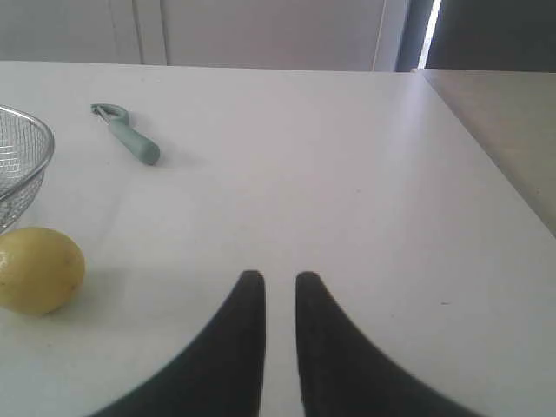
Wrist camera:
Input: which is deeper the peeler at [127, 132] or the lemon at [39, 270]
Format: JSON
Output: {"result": "peeler"}
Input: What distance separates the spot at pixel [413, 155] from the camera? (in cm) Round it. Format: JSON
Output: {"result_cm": 50}
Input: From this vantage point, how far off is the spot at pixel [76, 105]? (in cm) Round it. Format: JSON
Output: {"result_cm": 55}
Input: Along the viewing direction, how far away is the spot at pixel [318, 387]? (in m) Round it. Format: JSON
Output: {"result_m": 0.07}
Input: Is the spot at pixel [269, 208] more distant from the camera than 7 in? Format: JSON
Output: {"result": true}
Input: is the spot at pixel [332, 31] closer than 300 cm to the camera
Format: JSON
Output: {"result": true}
